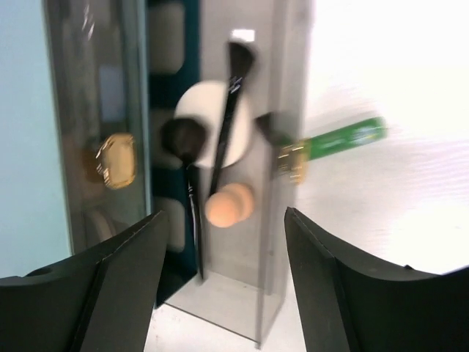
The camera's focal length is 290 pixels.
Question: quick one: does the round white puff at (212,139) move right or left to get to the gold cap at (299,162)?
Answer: right

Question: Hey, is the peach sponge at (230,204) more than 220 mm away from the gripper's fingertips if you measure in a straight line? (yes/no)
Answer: No

